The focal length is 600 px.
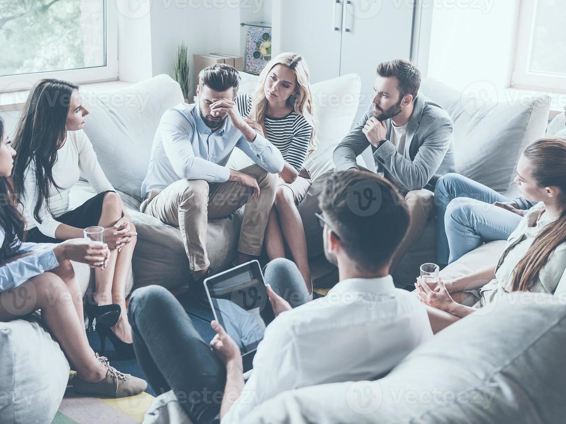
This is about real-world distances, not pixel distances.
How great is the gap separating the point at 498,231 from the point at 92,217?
5.20ft

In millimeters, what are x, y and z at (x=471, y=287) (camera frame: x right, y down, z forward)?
(615, 245, 1958)

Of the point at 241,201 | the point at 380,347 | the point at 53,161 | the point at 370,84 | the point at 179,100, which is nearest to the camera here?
the point at 380,347

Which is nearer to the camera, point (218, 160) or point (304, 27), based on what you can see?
point (218, 160)

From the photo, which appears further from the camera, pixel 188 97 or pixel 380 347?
pixel 188 97

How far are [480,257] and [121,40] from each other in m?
3.03

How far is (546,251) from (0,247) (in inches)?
61.1

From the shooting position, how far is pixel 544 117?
2796 millimetres

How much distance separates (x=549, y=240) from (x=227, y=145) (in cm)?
151

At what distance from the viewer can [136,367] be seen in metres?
2.13

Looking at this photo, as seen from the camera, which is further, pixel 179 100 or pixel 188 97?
pixel 188 97

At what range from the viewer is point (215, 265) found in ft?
8.50

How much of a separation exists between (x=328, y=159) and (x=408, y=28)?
1.15 meters

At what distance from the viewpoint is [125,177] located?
110 inches

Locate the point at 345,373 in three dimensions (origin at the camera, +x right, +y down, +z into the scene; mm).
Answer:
(111, 286, 1064)

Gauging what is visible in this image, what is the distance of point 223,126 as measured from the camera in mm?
2653

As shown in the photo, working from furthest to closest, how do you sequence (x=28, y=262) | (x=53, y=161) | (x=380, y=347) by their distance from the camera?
(x=53, y=161), (x=28, y=262), (x=380, y=347)

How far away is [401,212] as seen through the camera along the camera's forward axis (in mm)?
1143

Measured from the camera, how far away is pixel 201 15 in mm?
4372

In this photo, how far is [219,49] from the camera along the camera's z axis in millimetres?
4552

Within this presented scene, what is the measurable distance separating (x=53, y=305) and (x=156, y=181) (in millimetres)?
1032

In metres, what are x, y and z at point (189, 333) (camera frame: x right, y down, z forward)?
(-0.21, 0.28, 1.36)

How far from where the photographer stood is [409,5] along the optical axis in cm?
364
